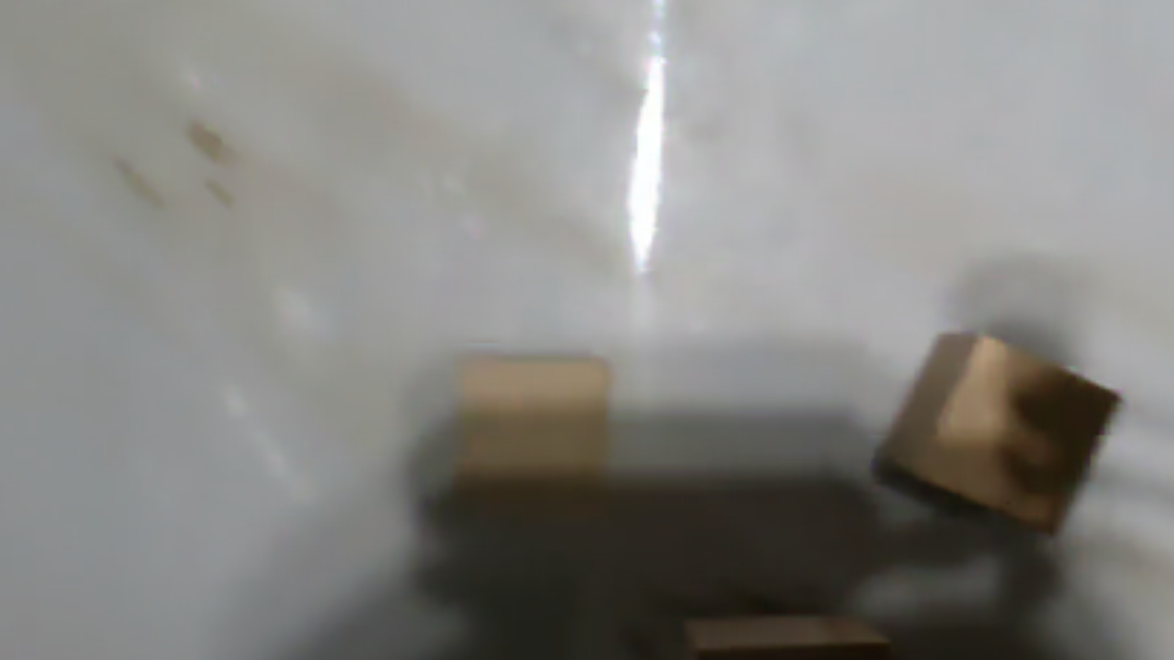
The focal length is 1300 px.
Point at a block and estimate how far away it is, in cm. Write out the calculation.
Pixel: (1002, 416)
Endpoints: (915, 390), (1088, 468)
Apparent span = √((1088 − 915)² + (468 − 390)²) = 190 px
True span ≈ 3.6 cm
Depth = focal length × true span ÷ apparent span = 1300 × 3.6 ÷ 190 = 24.6 cm
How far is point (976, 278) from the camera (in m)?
0.276
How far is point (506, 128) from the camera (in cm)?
27.5
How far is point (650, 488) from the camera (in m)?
0.280
